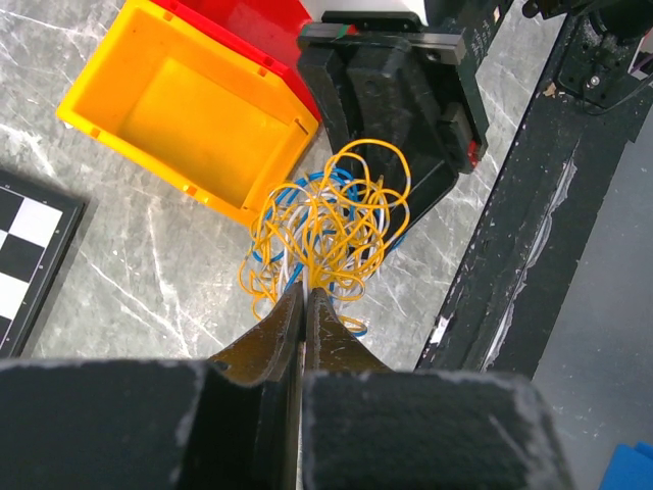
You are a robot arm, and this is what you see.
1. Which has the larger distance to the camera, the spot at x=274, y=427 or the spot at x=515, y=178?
the spot at x=515, y=178
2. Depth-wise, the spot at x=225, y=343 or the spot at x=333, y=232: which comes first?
the spot at x=333, y=232
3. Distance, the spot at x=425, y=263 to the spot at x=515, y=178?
5.3 in
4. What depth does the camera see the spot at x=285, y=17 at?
15.9 in
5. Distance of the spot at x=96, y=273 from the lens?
15.2 in
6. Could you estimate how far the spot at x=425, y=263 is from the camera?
16.4 in
